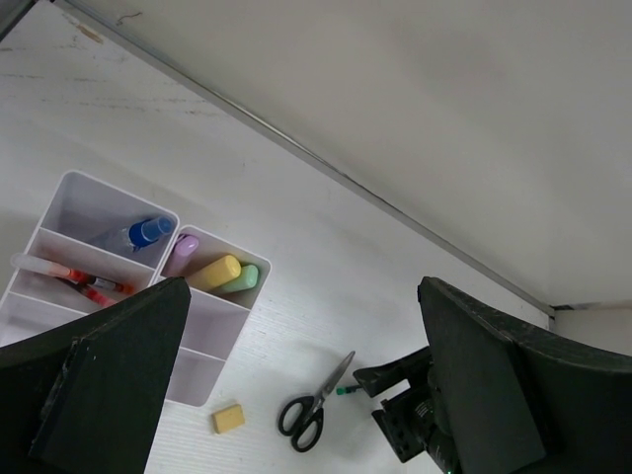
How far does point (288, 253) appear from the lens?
0.553 m

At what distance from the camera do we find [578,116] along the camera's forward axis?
442mm

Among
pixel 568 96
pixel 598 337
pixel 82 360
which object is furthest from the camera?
pixel 598 337

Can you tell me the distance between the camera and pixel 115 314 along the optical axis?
102 mm

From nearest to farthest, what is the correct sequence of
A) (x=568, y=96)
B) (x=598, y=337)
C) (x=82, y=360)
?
(x=82, y=360)
(x=568, y=96)
(x=598, y=337)

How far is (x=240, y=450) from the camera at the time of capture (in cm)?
45.0

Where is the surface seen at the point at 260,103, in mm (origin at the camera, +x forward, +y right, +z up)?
(571, -87, 206)

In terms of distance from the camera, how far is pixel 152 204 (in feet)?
1.086

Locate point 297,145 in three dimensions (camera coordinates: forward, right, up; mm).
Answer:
(615, -34, 154)

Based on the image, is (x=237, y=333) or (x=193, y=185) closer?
(x=237, y=333)

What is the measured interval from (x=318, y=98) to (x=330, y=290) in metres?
0.275

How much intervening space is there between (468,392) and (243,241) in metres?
0.440

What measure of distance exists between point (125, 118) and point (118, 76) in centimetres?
5.7

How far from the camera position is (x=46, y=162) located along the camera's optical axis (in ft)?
1.351

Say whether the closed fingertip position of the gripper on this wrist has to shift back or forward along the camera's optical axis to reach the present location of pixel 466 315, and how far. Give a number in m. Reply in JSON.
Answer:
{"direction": "back", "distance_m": 0.044}

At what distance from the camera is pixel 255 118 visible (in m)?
0.585

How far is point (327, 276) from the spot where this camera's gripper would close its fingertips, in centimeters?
43.4

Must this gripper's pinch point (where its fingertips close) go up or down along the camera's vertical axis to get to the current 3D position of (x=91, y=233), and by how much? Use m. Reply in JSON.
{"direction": "up", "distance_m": 0.025}

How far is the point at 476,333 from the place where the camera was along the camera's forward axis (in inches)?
3.88

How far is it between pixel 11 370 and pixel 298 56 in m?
0.483

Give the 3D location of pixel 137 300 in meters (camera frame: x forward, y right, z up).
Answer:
(0.115, -0.054, -0.017)

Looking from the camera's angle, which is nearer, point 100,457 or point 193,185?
point 100,457

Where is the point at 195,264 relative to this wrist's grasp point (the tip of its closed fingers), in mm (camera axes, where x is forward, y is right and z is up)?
(251, -123, -6)

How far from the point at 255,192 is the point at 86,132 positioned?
0.704 feet

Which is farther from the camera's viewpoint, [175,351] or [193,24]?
[193,24]

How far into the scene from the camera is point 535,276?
2.705ft

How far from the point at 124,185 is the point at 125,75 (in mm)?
149
